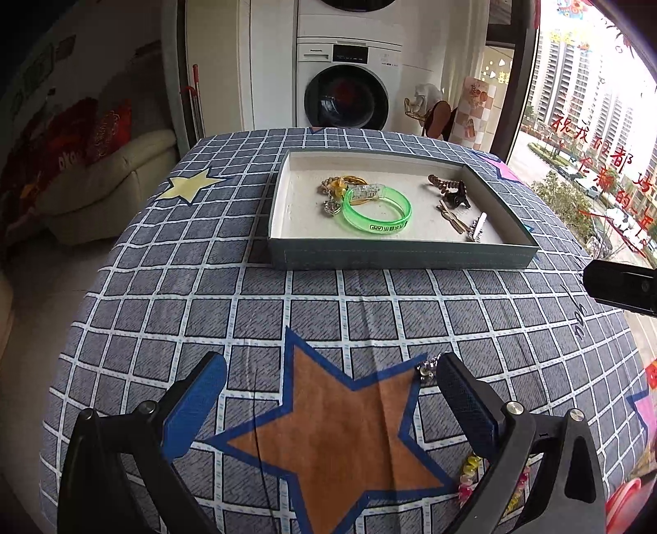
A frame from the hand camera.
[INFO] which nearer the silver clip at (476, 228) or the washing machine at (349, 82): The silver clip
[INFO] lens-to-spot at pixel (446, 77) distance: 40.8 inches
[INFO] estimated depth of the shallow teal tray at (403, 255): 8.4 inches
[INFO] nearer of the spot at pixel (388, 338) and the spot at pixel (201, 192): The spot at pixel (388, 338)
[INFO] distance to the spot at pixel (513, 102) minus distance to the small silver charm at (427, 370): 24.4 inches
